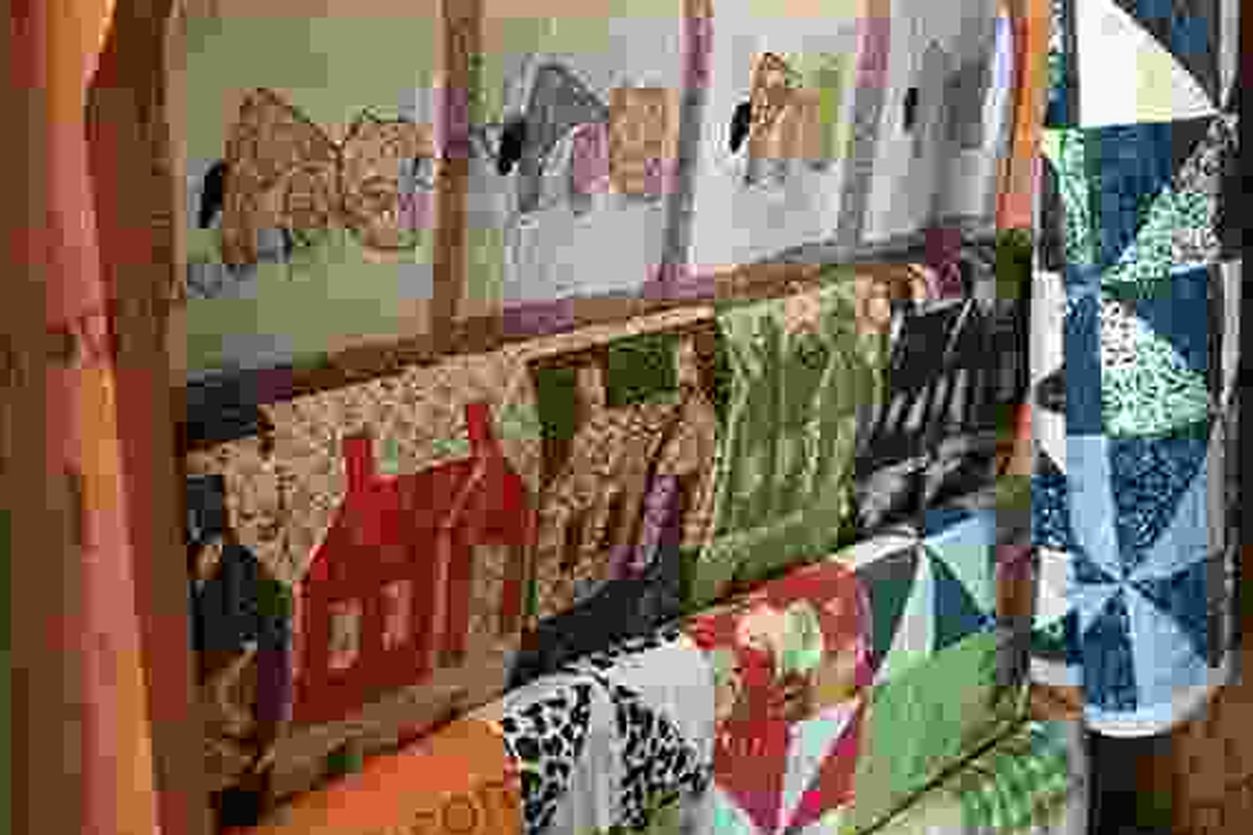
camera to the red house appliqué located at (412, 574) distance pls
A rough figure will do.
2.46 m.
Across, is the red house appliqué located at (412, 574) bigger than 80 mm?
Yes.
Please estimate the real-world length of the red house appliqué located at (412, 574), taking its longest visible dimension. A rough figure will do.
0.30 m.
